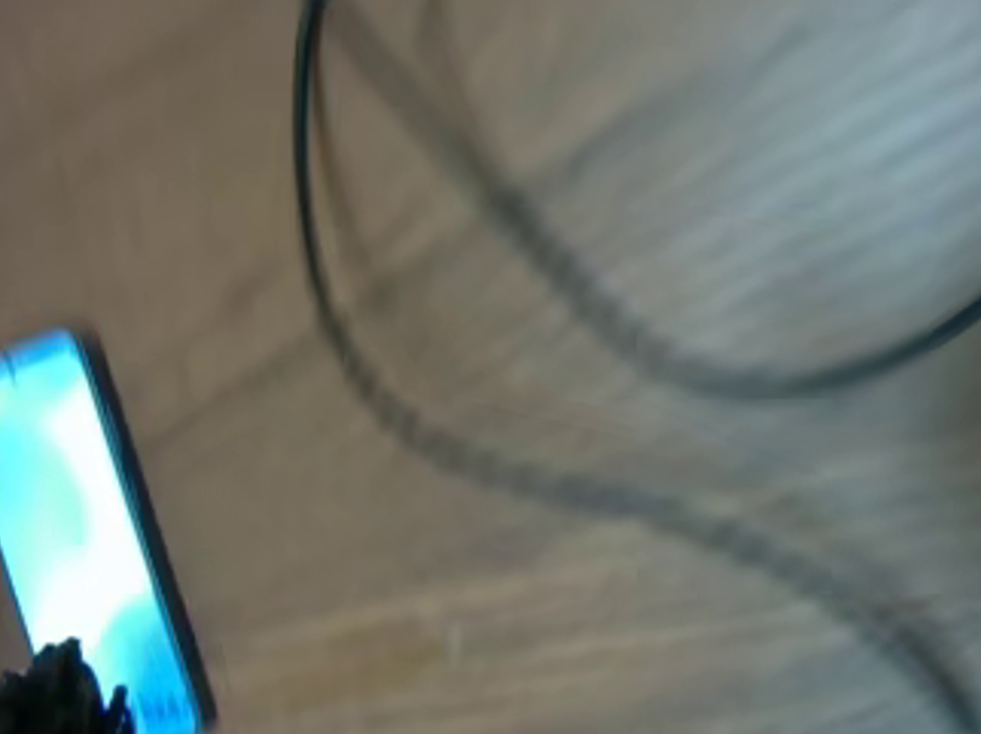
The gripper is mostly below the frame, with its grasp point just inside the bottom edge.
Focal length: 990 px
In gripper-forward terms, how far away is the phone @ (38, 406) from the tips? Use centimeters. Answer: 25.6 cm.
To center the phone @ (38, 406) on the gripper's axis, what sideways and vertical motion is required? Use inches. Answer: Left by 8.8 in, then down by 3.9 in.
